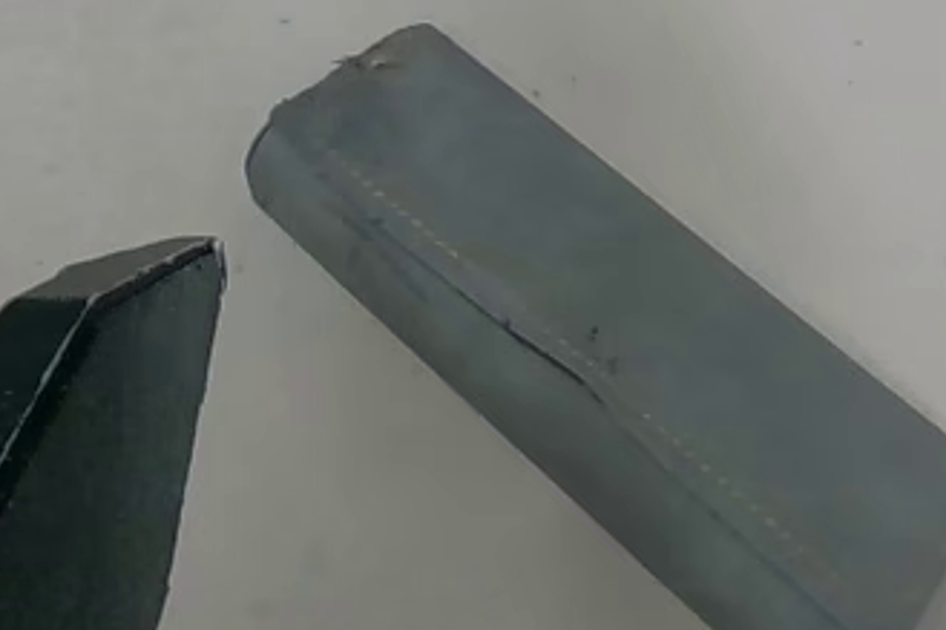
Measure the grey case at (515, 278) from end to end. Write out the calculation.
Real size ≈ 15.0 cm
Edge pixels: (291, 95), (923, 612)
Apparent size = √((923 − 291)² + (612 − 95)²) = 817 px
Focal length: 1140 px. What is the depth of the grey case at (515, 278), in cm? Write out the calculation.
Distance = focal length × real size / apparent size = 1140 × 15.0 / 817 = 20.9 cm
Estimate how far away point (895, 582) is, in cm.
19.1
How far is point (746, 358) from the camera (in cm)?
21.5
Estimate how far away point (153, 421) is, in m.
0.087
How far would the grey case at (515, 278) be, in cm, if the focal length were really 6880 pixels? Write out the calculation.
Distance = focal length × real size / apparent size = 6880 × 15.0 / 817 = 126.3 cm
